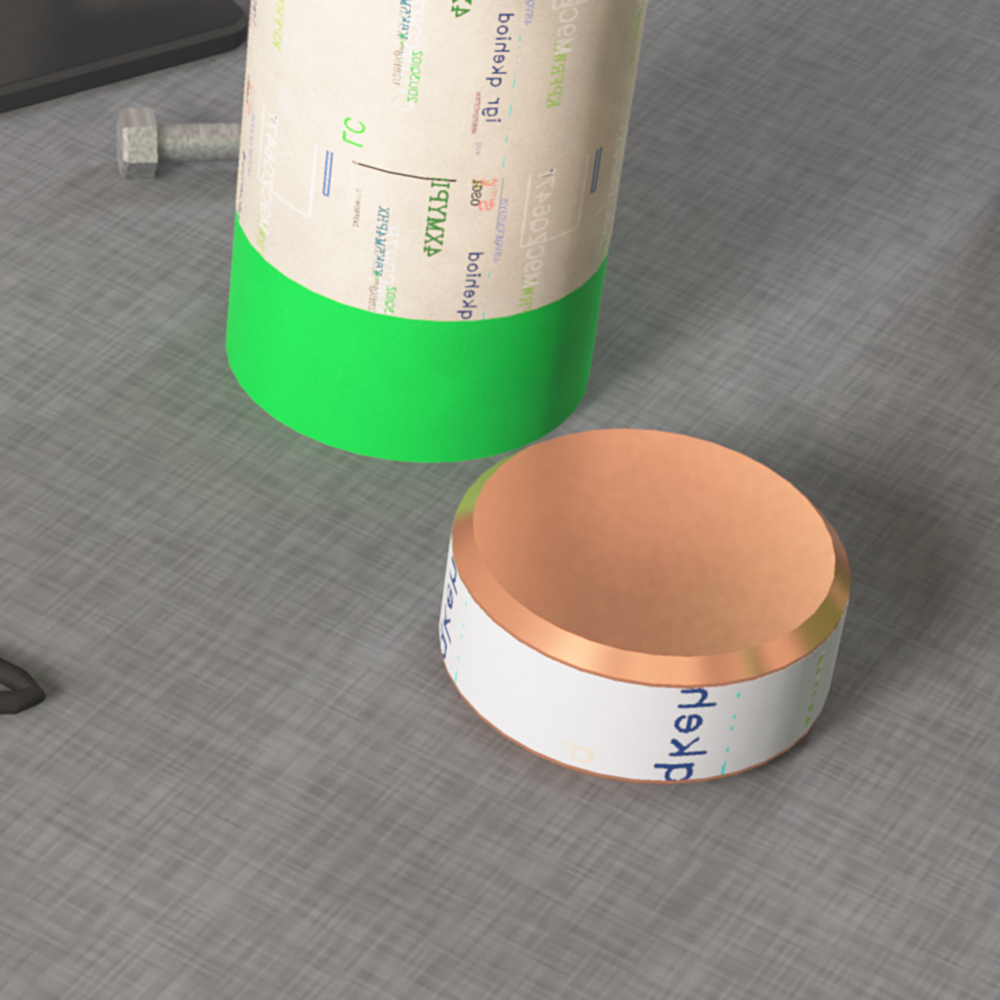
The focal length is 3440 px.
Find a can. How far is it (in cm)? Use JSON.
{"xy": [643, 606], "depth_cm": 70.7}
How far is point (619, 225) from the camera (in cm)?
88.5
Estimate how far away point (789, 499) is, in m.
0.742
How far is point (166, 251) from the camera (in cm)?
85.3
